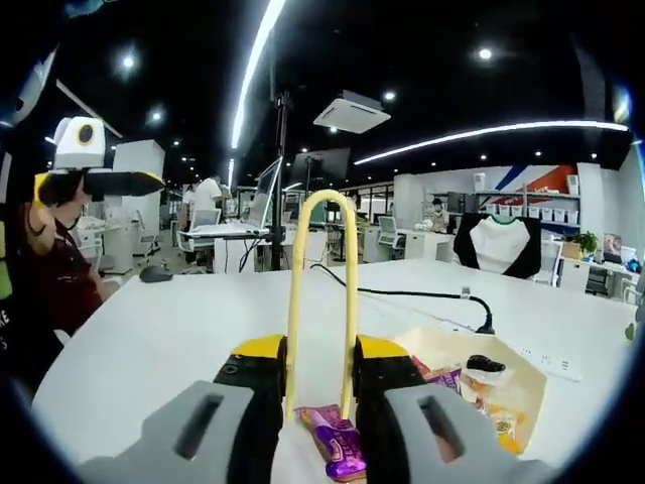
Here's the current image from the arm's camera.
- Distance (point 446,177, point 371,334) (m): 5.71
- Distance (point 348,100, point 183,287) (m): 2.86
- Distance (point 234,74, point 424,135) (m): 3.63
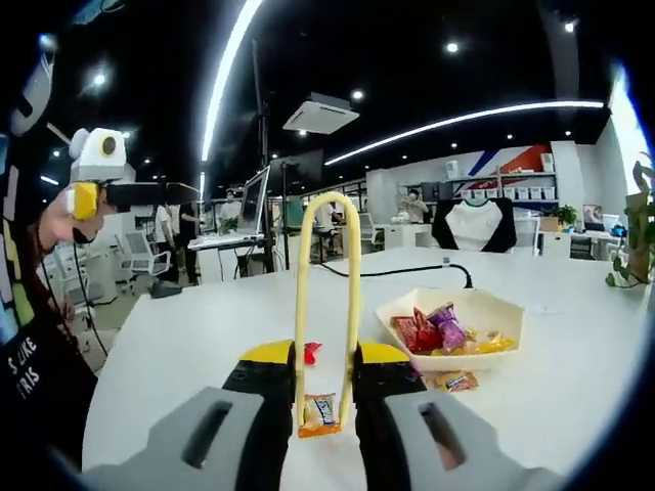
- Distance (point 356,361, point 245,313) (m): 0.23
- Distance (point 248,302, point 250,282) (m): 0.11
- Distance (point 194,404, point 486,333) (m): 0.30
